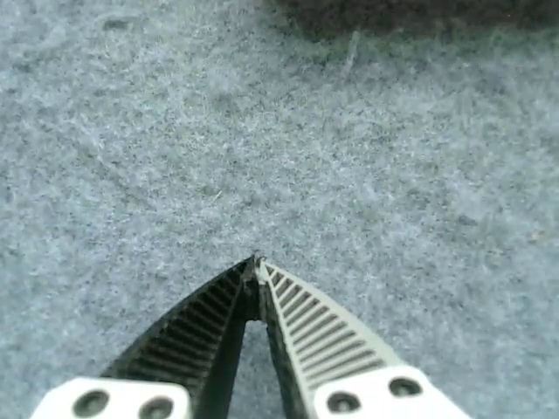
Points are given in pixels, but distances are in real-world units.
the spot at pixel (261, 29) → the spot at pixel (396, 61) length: 0.050 meters.
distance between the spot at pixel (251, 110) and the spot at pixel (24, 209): 0.090 meters.
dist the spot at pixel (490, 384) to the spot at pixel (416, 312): 0.032 meters.
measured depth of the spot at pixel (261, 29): 0.143 meters.
